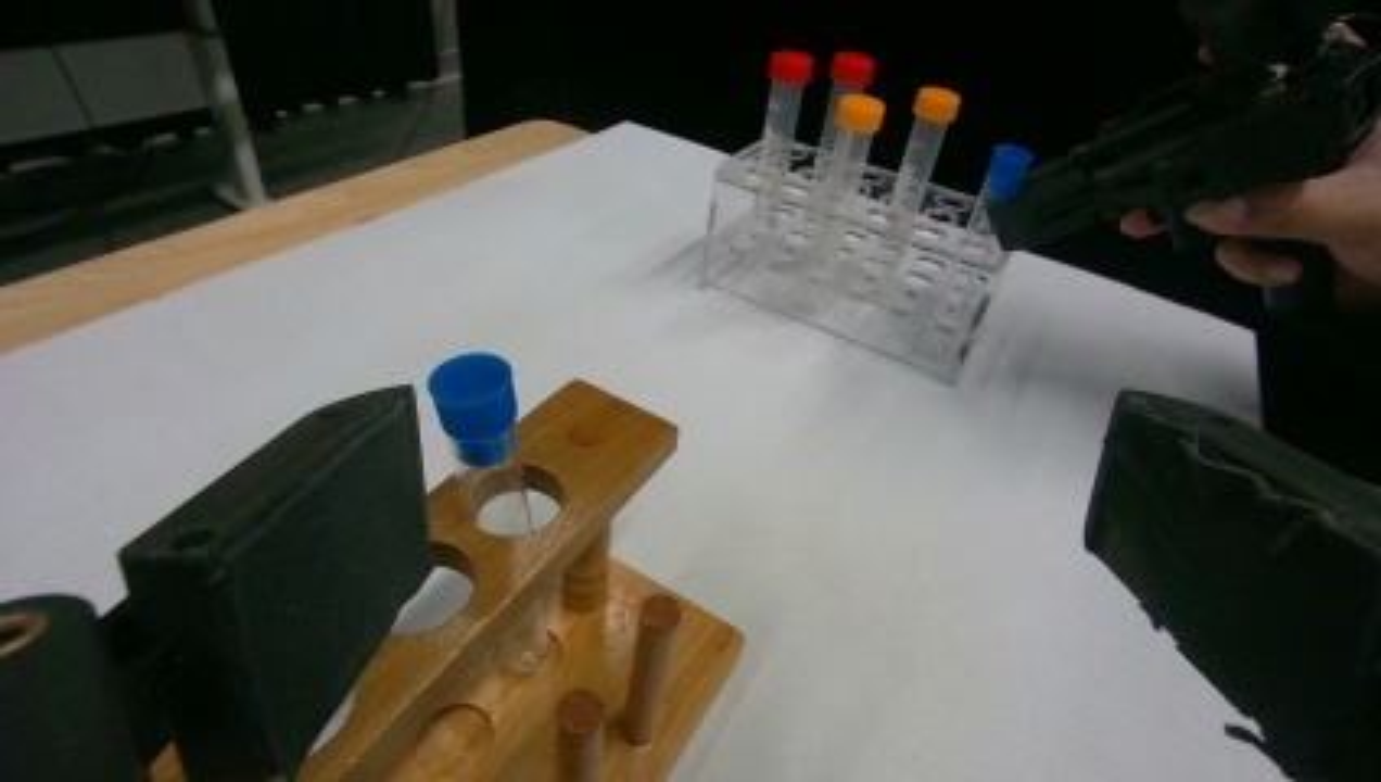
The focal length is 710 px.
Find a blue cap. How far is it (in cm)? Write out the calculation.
Position in the image: (473, 379)
Edges: (465, 357), (486, 463)
Size in the image = sqrt((486 - 465)^2 + (463 - 357)^2) = 108 px
Actual size: about 2.1 cm
Distance from the camera = focal length * actual size / size in the image = 710 * 2.1 / 108 = 13.8 cm
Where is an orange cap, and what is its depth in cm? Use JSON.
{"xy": [936, 102], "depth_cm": 35.9}
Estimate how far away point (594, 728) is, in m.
0.14
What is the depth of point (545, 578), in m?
0.15
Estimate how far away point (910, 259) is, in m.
0.35
